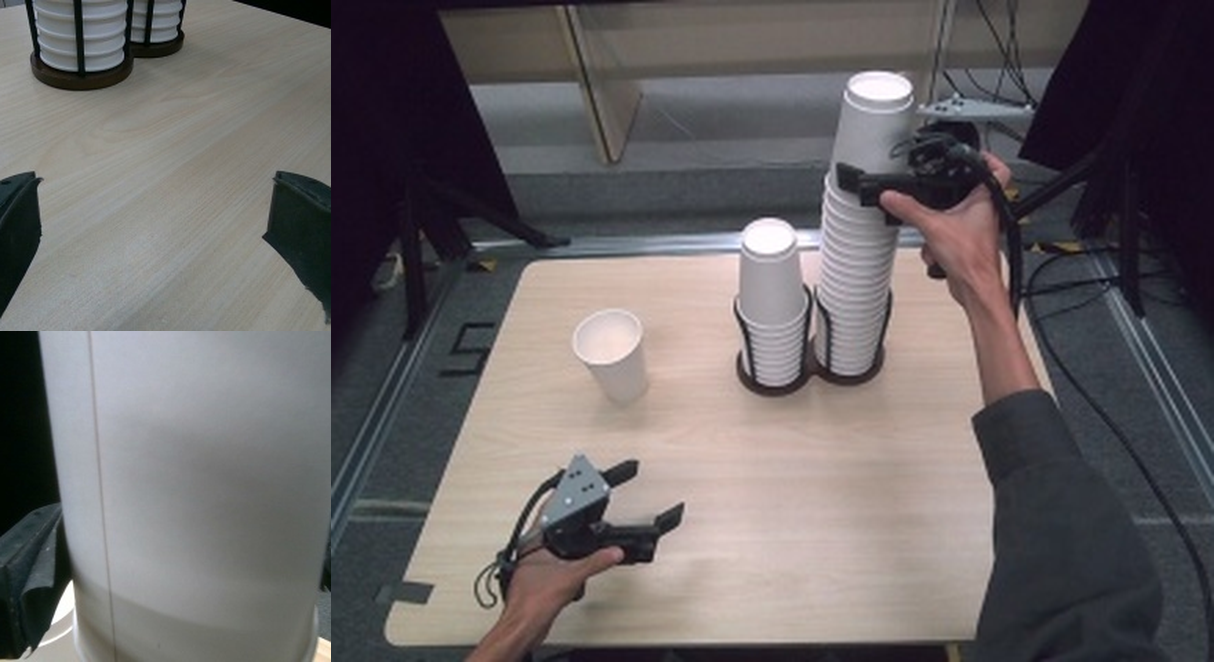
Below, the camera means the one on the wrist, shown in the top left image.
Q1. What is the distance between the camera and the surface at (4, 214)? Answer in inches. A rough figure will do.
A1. approximately 3 inches

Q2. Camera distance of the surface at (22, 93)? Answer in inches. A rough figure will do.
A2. approximately 10 inches

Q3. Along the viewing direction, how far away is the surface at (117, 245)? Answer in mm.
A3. approximately 162 millimetres

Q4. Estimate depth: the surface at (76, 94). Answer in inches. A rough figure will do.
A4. approximately 11 inches

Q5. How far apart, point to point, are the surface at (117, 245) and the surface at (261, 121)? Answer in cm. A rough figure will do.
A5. approximately 17 centimetres

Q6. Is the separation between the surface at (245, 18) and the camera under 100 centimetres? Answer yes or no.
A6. yes

